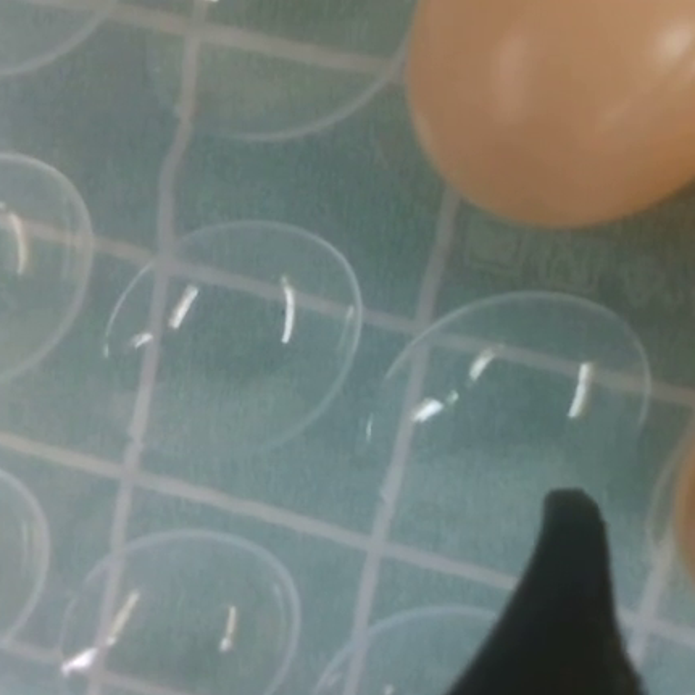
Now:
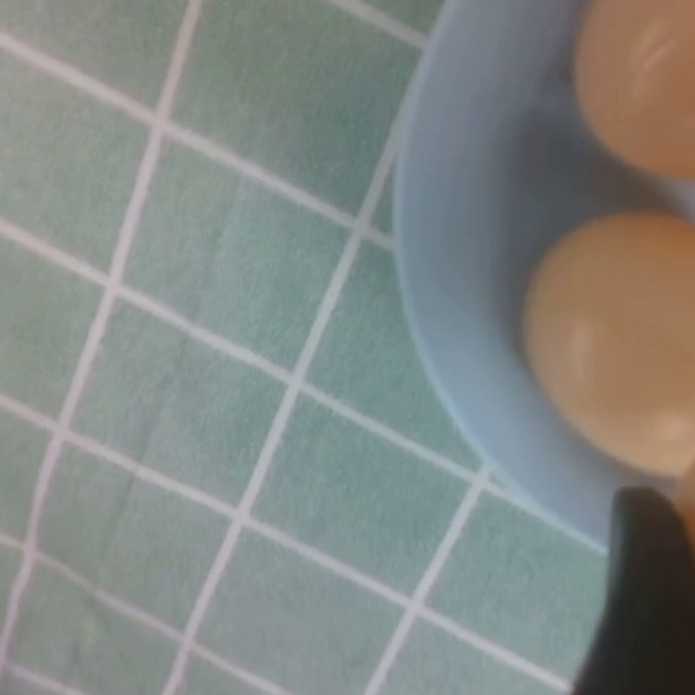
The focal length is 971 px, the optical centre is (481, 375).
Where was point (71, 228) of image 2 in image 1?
out of view
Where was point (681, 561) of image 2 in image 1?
on the gripper
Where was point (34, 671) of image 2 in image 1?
out of view
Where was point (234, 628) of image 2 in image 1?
out of view
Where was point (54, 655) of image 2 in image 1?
out of view
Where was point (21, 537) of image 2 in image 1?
out of view
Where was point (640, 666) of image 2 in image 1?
on the gripper
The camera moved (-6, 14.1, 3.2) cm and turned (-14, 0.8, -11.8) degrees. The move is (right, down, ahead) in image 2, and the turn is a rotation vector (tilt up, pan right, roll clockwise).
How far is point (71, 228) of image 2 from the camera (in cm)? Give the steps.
Match in image 1: out of view, so can't triangulate
Depth by eye ~ 22.4 cm
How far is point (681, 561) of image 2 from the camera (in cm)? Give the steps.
Match in image 1: it moves with the camera, so can't triangulate
Depth by eye ~ 9.3 cm
